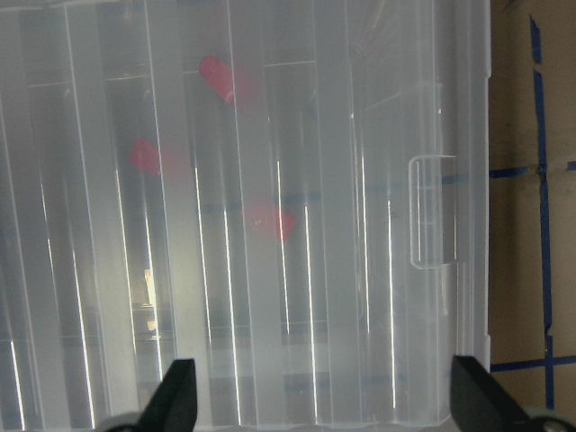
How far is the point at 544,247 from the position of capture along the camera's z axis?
495mm

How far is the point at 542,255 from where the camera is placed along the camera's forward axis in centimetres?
49.6

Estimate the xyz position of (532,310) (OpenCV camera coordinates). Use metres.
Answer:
(0.290, 0.118, 0.504)

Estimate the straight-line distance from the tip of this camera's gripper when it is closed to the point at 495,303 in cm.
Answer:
42.0

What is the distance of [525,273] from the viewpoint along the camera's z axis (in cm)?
49.9

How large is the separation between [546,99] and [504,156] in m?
0.08

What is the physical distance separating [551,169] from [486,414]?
454 millimetres

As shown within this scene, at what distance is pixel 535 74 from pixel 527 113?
4.5 centimetres

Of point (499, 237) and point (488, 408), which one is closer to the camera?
point (488, 408)

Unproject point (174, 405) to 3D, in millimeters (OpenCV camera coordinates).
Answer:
(-34, 55, 118)

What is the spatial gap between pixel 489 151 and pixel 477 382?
41.7 cm

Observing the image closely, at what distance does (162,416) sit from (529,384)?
545mm

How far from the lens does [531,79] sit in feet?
1.55

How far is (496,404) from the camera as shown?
114 mm

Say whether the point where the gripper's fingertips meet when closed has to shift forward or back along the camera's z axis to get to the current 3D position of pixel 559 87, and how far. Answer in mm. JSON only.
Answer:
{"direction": "forward", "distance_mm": 314}

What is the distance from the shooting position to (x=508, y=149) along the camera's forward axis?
48.3cm

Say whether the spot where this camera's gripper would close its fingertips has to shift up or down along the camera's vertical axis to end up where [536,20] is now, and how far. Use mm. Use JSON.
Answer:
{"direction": "up", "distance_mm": 278}

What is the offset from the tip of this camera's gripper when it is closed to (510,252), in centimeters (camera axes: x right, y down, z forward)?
(24.9, -1.3, 33.7)

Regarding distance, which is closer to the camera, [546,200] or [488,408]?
[488,408]

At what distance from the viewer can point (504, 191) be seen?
0.49 meters

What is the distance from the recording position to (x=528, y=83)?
47.3cm

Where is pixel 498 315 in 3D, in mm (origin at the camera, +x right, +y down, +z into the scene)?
(249, 125, 506)

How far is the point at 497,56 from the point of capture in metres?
0.47

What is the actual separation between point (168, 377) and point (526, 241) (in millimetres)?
484
